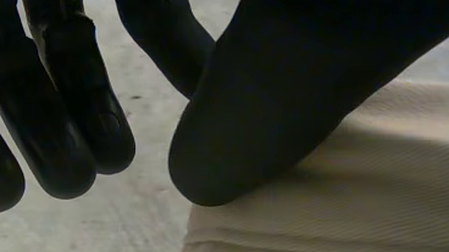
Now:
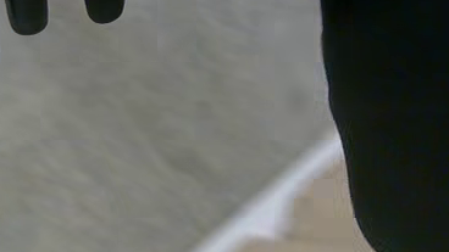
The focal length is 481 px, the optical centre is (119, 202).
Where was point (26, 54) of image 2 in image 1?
[75, 210]
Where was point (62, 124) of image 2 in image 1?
out of view
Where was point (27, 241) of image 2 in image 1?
out of view
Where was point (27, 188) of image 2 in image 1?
out of view
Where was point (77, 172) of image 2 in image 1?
out of view
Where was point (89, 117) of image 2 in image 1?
out of view
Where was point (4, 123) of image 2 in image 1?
out of view
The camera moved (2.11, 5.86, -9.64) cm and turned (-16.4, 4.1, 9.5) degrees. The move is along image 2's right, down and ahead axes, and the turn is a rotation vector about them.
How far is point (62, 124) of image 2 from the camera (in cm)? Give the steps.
Match in image 1: out of view, so can't triangulate
Depth ≈ 61.4 cm
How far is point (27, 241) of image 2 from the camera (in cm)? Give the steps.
Match in image 1: out of view, so can't triangulate
Depth ≈ 61.9 cm
